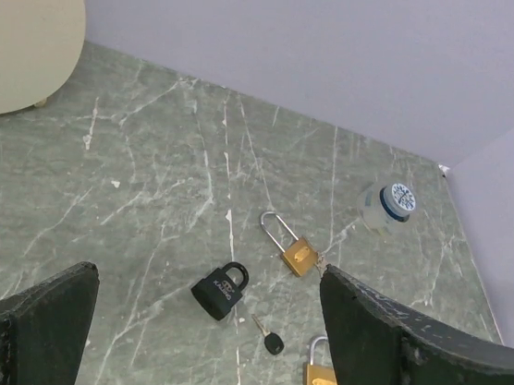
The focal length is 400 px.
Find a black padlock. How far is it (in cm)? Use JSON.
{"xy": [217, 294], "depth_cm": 52.2}
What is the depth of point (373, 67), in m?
0.740
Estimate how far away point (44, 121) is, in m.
0.558
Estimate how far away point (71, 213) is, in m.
0.514
